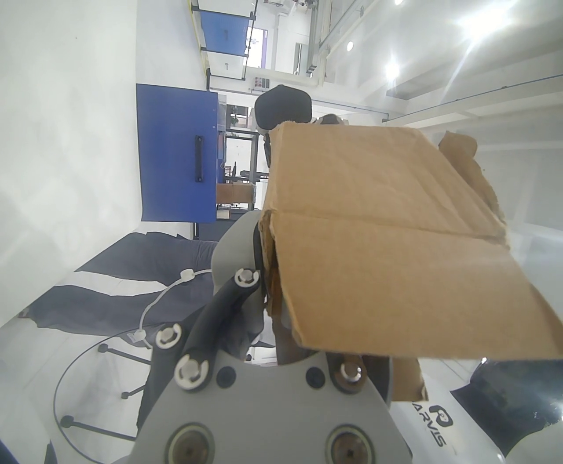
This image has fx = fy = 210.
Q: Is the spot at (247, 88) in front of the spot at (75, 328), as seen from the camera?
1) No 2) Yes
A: 1) No
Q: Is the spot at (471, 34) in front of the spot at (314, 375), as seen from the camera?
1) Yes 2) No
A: 2) No
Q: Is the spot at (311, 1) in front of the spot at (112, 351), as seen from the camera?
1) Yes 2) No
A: 2) No
